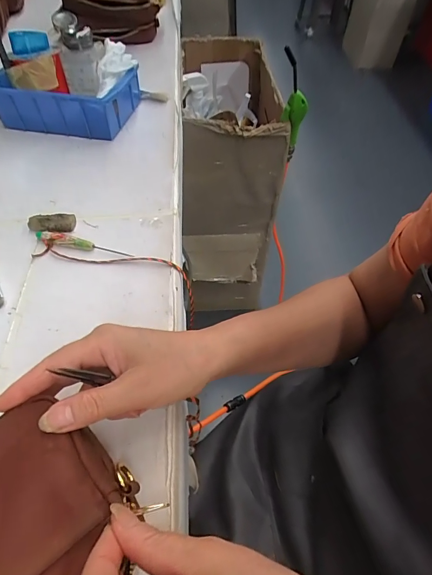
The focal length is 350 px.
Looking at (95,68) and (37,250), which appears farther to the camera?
(95,68)

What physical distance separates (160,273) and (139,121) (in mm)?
320

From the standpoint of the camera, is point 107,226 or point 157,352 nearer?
point 157,352

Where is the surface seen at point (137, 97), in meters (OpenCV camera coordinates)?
(-0.135, -0.329, 0.614)

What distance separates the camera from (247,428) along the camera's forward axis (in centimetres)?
51.4

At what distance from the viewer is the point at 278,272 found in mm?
1172

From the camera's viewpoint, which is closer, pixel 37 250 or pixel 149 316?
pixel 149 316

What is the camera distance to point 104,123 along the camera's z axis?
0.54 meters

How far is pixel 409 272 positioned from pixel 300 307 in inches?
3.82

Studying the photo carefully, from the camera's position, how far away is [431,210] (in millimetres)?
270

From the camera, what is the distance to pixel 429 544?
205mm

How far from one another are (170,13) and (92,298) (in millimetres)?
822

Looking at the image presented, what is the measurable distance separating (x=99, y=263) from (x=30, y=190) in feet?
0.77

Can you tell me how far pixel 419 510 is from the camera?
8.40 inches

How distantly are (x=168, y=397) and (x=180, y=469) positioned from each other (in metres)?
0.07

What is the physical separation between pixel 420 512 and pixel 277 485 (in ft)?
0.79

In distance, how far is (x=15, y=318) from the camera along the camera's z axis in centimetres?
34.5

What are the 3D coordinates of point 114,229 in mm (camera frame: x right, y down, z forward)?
(-119, -68, 416)

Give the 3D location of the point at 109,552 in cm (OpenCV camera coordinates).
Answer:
(-5.3, 13.1, 17.6)

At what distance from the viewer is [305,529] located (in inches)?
14.64

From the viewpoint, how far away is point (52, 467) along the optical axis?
208 mm

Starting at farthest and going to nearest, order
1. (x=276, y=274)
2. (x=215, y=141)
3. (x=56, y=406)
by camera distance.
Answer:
(x=276, y=274) > (x=215, y=141) > (x=56, y=406)

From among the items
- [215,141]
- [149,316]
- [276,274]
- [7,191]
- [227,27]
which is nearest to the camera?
[149,316]
